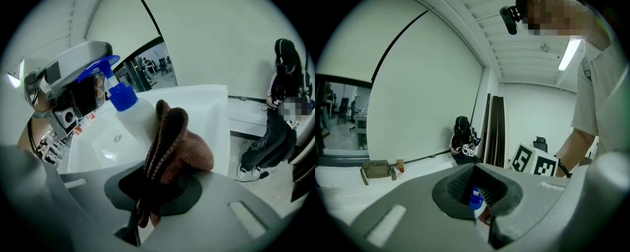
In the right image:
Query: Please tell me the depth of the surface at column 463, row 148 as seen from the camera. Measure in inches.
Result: It's 41.7 inches away.
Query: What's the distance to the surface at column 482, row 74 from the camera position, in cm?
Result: It's about 169.1 centimetres away.
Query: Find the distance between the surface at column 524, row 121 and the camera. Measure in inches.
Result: Somewhere near 80.7 inches.
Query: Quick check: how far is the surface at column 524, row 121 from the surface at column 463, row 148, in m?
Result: Just about 2.052 metres.
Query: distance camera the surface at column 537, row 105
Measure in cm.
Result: Depth: 184.5 centimetres.
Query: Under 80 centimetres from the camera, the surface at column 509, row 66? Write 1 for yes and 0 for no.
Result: 0
